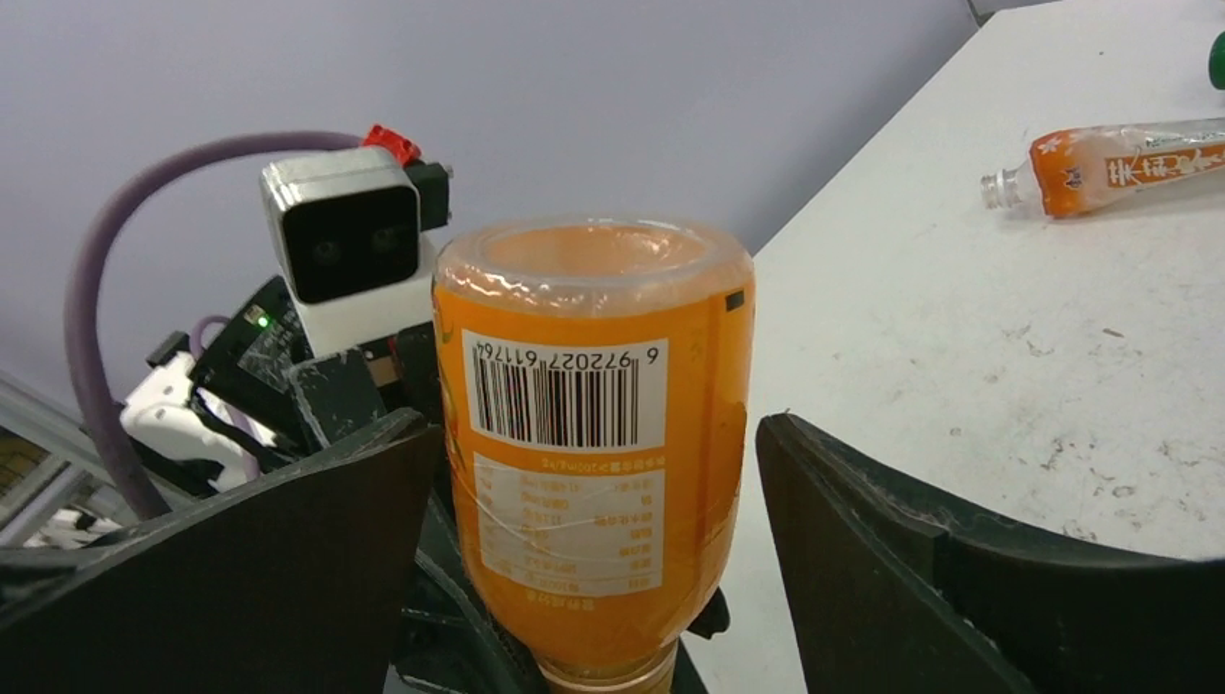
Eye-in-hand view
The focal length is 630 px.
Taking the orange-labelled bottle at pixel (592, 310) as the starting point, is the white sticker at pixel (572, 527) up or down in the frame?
down
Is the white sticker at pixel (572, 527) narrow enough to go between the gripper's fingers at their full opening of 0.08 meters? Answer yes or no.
yes
